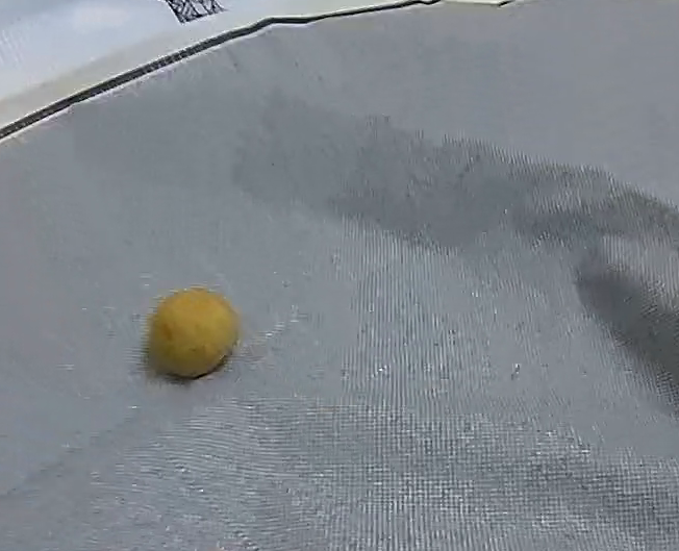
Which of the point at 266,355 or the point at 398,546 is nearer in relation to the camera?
the point at 398,546

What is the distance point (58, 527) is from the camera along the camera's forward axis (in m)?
0.17

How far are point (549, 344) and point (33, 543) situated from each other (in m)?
0.15

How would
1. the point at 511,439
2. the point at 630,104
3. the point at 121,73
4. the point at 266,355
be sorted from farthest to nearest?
1. the point at 121,73
2. the point at 630,104
3. the point at 266,355
4. the point at 511,439

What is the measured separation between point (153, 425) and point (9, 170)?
190mm

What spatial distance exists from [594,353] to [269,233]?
12.1cm

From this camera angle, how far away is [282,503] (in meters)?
0.18

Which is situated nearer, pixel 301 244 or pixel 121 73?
pixel 301 244

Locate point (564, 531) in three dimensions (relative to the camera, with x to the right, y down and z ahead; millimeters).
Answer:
(51, 56, 164)

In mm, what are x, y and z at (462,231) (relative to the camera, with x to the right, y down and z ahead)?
(42, -16, 268)

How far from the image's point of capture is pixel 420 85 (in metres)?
0.37

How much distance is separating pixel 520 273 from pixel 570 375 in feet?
0.16

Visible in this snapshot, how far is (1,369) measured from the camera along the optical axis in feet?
0.73

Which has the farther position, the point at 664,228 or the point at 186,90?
the point at 186,90

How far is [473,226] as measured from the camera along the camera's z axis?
27.0cm

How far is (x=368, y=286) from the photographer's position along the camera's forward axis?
0.25 m

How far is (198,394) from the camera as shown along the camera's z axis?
21.0 centimetres

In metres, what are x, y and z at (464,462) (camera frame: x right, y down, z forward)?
(0.030, 0.045, 0.183)

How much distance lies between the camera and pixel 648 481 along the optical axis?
17.4 cm

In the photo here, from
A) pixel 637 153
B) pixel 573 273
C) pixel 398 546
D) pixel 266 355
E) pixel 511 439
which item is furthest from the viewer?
pixel 637 153

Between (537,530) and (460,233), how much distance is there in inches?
4.94

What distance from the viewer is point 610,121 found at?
0.35 meters

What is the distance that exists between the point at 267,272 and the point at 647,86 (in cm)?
25.6
